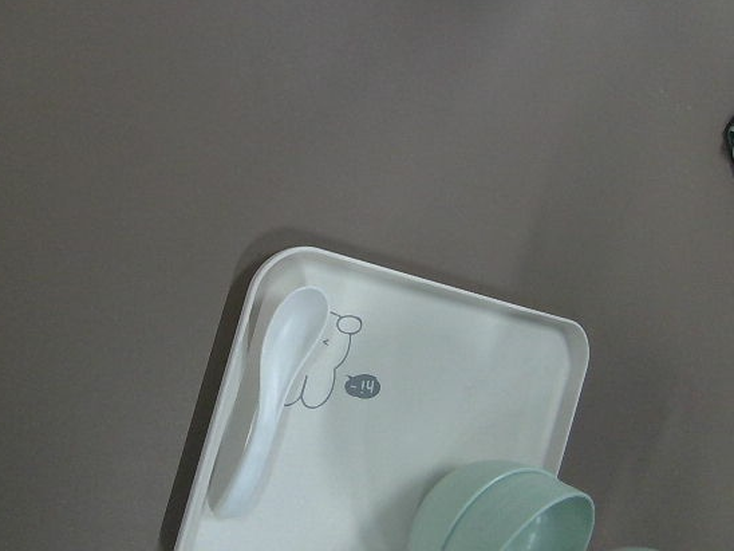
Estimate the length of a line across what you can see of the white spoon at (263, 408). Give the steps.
Physical span ≈ 14.4 cm
Edges: (220, 517), (312, 286)
Span in pixels = √((312 − 220)² + (517 − 286)²) = 249 px
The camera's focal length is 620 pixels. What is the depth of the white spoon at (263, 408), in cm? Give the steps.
Depth = focal length × physical span ÷ span in pixels = 620 × 14.4 ÷ 249 = 35.9 cm
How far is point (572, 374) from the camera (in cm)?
50.5
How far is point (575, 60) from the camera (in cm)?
46.9
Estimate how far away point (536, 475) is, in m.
0.410
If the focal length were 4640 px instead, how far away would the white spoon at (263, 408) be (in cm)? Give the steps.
Depth = focal length × physical span ÷ span in pixels = 4640 × 14.4 ÷ 249 = 268.3 cm
